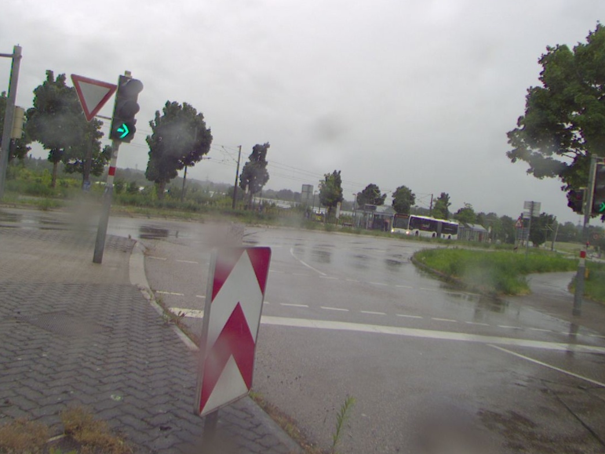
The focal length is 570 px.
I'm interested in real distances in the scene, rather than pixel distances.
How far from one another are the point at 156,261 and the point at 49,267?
10.7ft

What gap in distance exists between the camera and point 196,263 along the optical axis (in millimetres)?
12740

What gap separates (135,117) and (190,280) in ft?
9.74

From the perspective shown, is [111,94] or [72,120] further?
[72,120]

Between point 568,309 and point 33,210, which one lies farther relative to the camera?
point 33,210

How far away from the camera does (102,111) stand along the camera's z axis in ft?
32.4

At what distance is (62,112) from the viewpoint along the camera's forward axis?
41.1 meters

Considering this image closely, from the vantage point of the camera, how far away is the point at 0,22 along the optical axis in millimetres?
8338

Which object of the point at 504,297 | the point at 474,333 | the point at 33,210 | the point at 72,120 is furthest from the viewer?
the point at 72,120

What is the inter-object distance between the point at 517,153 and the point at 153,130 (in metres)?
36.6

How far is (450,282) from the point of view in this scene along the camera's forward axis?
58.7 feet

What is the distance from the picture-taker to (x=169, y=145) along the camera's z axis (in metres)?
49.4

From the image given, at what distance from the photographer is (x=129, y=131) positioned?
9928 millimetres

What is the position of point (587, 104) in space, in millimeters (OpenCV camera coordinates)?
(8477, -3523, 17422)

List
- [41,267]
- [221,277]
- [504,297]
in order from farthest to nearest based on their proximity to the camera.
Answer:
[504,297] > [221,277] > [41,267]

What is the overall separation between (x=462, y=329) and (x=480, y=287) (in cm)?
715

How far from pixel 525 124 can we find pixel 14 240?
18.2 m

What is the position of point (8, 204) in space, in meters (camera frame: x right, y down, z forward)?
(-10.42, -0.77, 19.67)

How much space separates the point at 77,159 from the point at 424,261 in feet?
157

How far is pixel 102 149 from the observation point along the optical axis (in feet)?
200

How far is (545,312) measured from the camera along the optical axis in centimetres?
1404

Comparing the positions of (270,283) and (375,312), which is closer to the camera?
(375,312)

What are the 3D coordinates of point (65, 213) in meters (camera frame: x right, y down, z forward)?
(-9.06, -0.51, 21.33)
